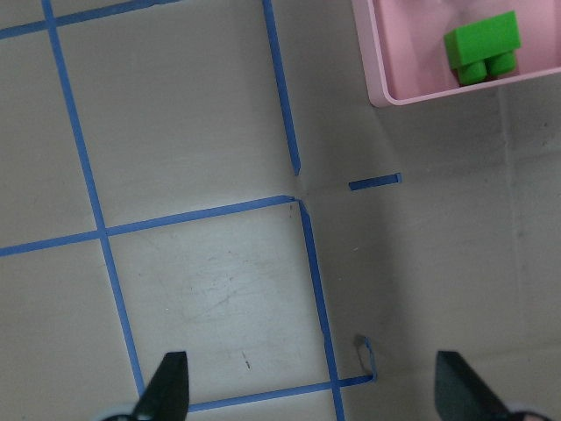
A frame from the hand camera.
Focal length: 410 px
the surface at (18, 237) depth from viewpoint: 48.5 cm
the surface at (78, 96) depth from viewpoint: 46.2 cm
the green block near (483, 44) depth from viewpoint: 41.6 cm
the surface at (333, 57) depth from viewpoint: 45.2 cm
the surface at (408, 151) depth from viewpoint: 46.4 cm
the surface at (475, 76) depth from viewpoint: 42.8 cm
